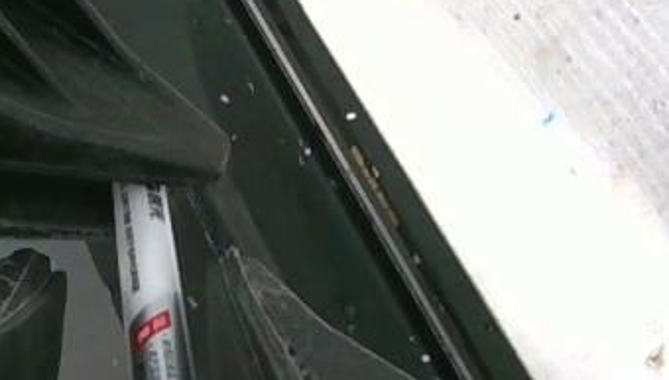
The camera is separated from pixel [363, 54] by 32.2 cm.
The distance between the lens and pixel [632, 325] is 28.2 cm.
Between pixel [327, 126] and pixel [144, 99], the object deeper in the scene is pixel [327, 126].
